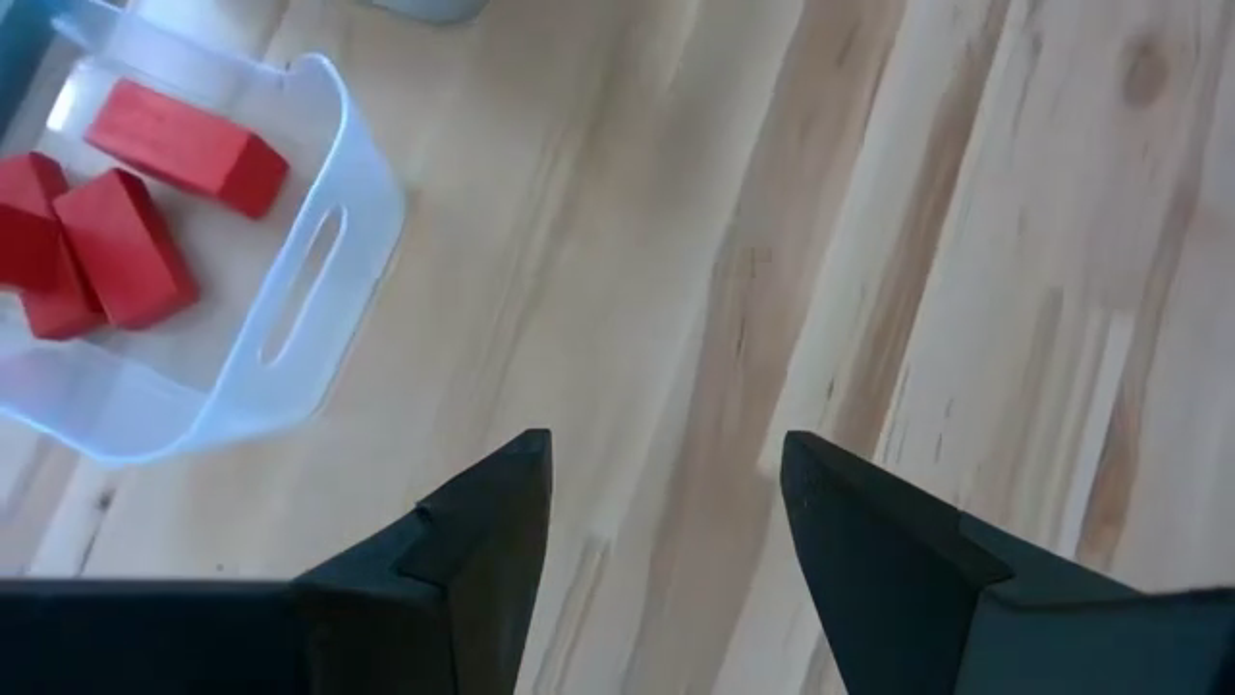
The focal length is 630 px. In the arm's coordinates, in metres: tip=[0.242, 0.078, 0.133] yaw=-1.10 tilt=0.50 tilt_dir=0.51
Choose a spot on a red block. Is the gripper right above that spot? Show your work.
Red block: at (168, 138)
Going straight down, the gripper lands at: (656, 456)
Gap right in the picture: about -0.191 m
Gap up in the picture: about 0.125 m
Picture right, in the arm's axes = (cos(yaw), sin(yaw)) = (cos(-1.10), sin(-1.10)) = (0.454, -0.891)
Picture up, in the arm's axes = (-sin(yaw), cos(yaw)) = (0.891, 0.454)
Move = gap right * picture right + gap up * picture up = -0.191 * (0.454, -0.891) + 0.125 * (0.891, 0.454) = (0.025, 0.227) m
New position = tip + move = (0.242, 0.078) + (0.025, 0.227) = (0.267, 0.305) m
Length of the move = sqrt(0.025^2 + 0.227^2) = 0.228 m
Lined up (within 0.02 m)? 0.228 >= 0.02, so no
